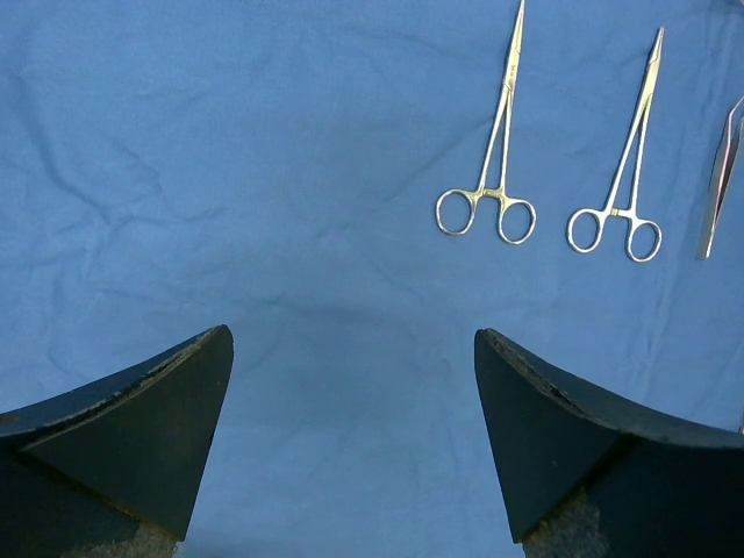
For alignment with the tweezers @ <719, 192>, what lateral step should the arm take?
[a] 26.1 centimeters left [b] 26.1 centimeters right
b

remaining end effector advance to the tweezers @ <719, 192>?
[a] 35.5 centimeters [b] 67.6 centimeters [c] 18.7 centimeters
c

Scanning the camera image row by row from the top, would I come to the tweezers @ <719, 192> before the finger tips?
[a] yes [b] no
a

